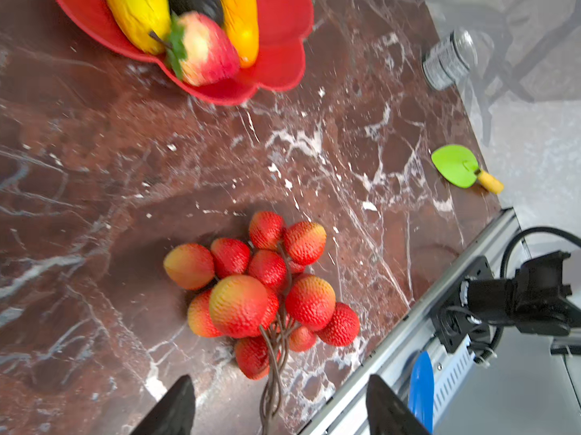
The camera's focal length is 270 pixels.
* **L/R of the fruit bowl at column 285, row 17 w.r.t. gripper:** right
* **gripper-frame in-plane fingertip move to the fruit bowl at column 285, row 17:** 0.01 m to the right, 0.16 m up
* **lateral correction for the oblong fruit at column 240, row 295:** 0.02 m to the left
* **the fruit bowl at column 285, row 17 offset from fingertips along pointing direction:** 0.32 m
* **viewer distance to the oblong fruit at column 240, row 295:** 0.16 m
